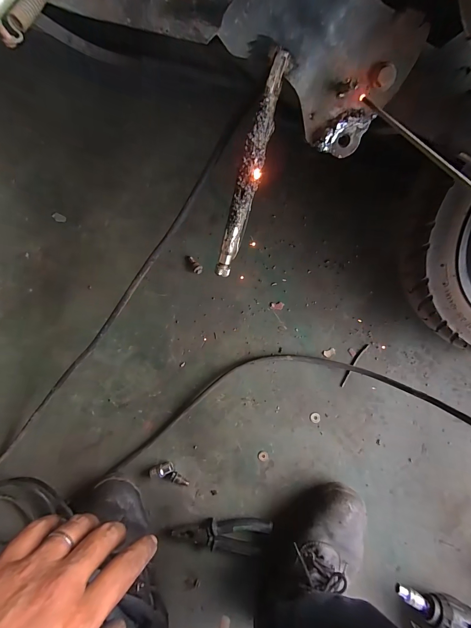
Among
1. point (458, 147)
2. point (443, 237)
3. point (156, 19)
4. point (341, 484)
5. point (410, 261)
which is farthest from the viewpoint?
point (341, 484)

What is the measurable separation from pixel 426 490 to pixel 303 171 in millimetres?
628

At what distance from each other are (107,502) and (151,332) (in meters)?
0.288

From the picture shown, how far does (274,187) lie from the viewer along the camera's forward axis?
561mm

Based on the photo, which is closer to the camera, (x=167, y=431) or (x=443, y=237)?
(x=443, y=237)

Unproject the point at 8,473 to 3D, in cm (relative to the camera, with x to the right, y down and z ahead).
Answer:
(-41.3, 29.1, 53.3)

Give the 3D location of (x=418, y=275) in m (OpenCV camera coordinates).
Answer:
(0.273, -0.058, 0.434)

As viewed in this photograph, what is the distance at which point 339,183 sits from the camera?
1.823ft

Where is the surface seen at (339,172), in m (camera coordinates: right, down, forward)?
(0.196, -0.267, 0.552)

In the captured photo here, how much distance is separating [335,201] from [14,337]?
0.673 m

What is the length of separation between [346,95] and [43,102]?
2.053 ft

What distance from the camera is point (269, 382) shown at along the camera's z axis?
0.548 m

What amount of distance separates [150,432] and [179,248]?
35.2cm

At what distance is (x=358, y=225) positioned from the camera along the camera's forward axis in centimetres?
55.6

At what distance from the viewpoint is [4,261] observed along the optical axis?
1.905 feet

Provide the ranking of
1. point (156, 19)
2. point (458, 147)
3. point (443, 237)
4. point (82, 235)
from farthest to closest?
point (82, 235) > point (443, 237) > point (458, 147) > point (156, 19)

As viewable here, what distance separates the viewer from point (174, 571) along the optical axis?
1.782ft

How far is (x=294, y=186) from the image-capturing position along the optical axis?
561 millimetres

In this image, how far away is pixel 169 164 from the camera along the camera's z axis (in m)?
0.574

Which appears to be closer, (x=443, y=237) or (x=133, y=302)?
(x=443, y=237)

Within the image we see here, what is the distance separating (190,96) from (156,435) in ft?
2.042

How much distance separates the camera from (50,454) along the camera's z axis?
54.8 centimetres

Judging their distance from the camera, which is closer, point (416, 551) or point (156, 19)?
point (156, 19)
